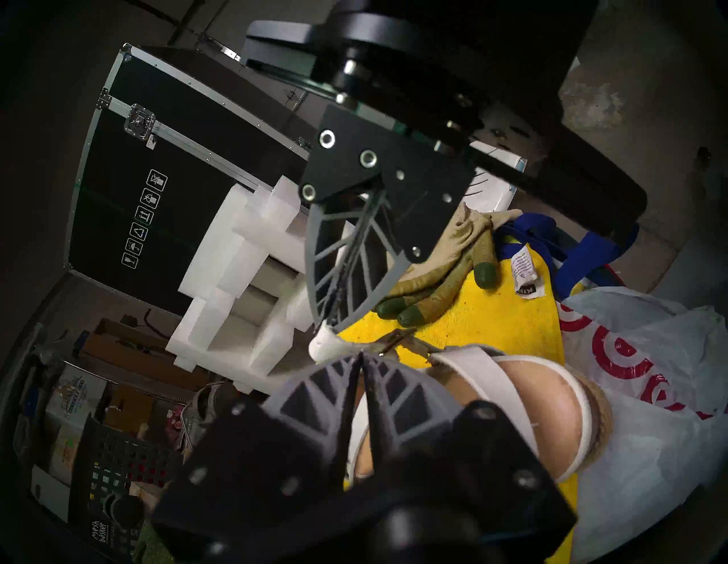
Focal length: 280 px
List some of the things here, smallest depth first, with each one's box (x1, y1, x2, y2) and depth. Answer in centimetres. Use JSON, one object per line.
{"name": "blue strap", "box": [495, 213, 639, 301], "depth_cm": 20.3}
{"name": "yellow bag", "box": [339, 247, 577, 564], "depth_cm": 22.2}
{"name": "beige green work glove", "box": [374, 202, 522, 327], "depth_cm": 28.4}
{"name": "brown cardboard box", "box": [104, 385, 154, 436], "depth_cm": 156.8}
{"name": "brown cardboard box", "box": [82, 319, 207, 391], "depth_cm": 225.2}

